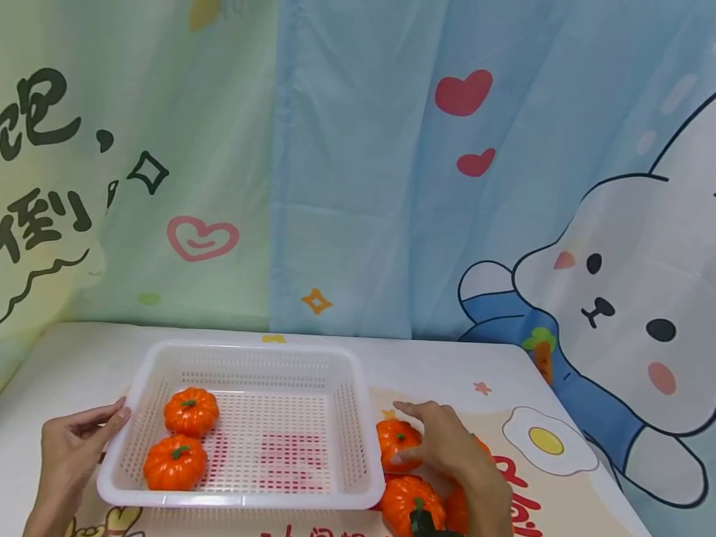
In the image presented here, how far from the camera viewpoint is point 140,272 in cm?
67.7

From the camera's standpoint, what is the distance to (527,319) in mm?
873

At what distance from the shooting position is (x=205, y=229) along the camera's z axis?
629mm

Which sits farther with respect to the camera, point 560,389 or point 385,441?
point 560,389

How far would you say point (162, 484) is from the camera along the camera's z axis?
0.459 metres

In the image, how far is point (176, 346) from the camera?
60.4 centimetres

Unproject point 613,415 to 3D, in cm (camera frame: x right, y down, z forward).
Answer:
(42.5, 27.7, 73.2)

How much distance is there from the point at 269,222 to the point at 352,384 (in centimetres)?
32.5

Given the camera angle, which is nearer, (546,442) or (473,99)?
(473,99)

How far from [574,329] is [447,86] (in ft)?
1.803

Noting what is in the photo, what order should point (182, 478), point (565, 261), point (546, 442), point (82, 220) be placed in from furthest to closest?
point (565, 261)
point (546, 442)
point (82, 220)
point (182, 478)

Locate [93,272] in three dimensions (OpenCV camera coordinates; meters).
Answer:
(-0.503, 0.009, 0.660)

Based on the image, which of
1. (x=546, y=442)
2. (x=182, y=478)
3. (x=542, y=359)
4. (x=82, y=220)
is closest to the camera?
(x=182, y=478)

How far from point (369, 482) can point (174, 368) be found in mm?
360

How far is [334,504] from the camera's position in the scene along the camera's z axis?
1.489 feet

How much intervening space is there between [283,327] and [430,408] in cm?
37.6

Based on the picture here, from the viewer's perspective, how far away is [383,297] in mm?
747

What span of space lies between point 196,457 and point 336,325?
0.389 m

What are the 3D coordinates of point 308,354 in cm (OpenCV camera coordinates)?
(-8.5, 16.4, 65.2)

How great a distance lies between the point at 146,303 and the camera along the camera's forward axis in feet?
2.372

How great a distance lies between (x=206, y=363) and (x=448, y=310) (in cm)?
52.1

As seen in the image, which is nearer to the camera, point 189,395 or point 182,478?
point 182,478

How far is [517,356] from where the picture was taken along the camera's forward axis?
894 millimetres
